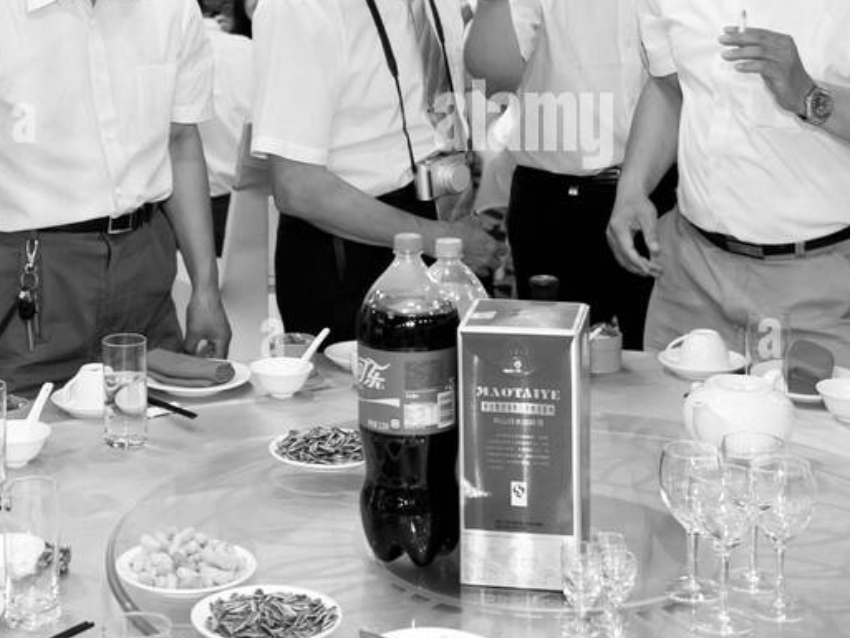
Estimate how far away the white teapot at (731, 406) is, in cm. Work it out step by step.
Edge pixels: (682, 410), (794, 410)
Actual size ≈ 14.5 cm
Size in the image = 794 − 682 = 112 px
Focal length ≈ 1790 px
Depth = focal length × actual size / size in the image = 1790 × 14.5 / 112 = 231.7 cm
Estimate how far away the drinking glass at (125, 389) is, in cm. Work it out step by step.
Edge pixels: (124, 333), (126, 447)
Actual size ≈ 16.1 cm
Size in the image = √((126 − 124)² + (447 − 333)²) = 114 px
Depth = focal length × actual size / size in the image = 1790 × 16.1 / 114 = 252.8 cm
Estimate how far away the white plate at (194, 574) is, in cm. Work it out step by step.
Edge pixels: (114, 567), (255, 569)
Actual size ≈ 15.8 cm
Size in the image = √((255 − 114)² + (569 − 567)²) = 141 px
Depth = focal length × actual size / size in the image = 1790 × 15.8 / 141 = 200.6 cm
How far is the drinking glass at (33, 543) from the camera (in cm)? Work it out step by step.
Edge pixels: (33, 474), (33, 631)
Actual size ≈ 16.8 cm
Size in the image = 631 − 474 = 157 px
Depth = focal length × actual size / size in the image = 1790 × 16.8 / 157 = 191.5 cm
